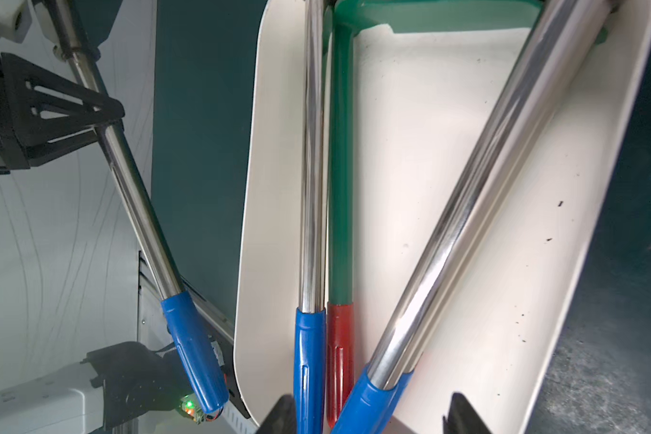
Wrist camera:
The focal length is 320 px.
To get to the box @ (x=572, y=190) in this view, which way must the red grip @ (x=341, y=353) slide, left or right?
right
If you start at the box @ (x=572, y=190) and move toward the red grip @ (x=341, y=353) in the picture, do you go down or up?
down
If the gripper were moved 6 cm forward, would its fingertips stop short of the box @ (x=572, y=190)? Write 1 for yes and 0 for no.
1
Does a forward move of 9 cm take the gripper's fingertips past the red grip @ (x=341, y=353)? Write 1 for yes and 0 for no.
0
